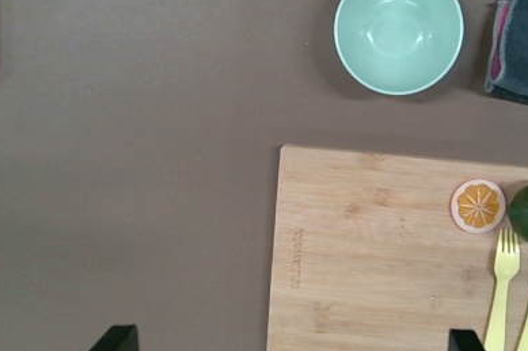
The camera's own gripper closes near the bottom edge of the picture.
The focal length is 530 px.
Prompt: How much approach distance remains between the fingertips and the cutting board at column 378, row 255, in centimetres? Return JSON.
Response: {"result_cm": 38.7}

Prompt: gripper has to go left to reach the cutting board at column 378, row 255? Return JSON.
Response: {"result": false}

